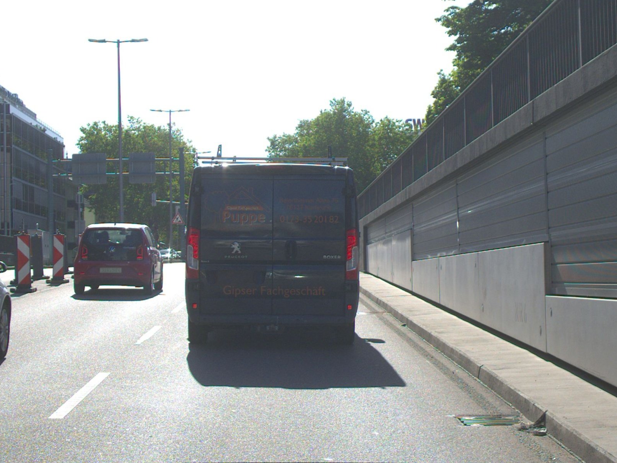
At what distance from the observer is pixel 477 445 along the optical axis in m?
9.01

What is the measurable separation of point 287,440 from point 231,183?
20.1 ft

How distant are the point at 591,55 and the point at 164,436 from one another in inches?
213

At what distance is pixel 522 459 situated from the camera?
27.6 feet

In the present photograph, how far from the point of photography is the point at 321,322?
1483 cm

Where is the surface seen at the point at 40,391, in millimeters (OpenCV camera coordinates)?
(-2344, 1386, 11520)

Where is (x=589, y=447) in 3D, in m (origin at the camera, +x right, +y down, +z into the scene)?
(1.76, 1.35, 8.31)

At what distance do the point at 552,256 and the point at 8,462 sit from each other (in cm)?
607

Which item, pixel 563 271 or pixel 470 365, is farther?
pixel 470 365

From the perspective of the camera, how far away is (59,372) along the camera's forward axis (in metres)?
13.0

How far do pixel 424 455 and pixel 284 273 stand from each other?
642cm

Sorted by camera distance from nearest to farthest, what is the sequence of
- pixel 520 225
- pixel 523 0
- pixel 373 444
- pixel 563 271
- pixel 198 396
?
pixel 373 444, pixel 198 396, pixel 563 271, pixel 520 225, pixel 523 0

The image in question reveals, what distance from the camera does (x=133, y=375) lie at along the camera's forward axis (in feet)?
42.1

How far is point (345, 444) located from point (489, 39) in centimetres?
3924

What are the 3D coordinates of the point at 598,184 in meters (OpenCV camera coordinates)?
(2.40, -0.39, 10.97)

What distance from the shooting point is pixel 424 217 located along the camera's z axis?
24514mm

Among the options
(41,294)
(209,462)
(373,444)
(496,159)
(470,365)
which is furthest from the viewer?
(41,294)

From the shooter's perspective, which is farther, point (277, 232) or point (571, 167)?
point (277, 232)

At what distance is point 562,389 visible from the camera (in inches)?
422

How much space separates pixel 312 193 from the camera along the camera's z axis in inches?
583

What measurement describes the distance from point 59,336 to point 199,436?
8.13 metres

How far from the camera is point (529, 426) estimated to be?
9.72 metres

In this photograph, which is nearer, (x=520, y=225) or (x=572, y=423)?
(x=572, y=423)
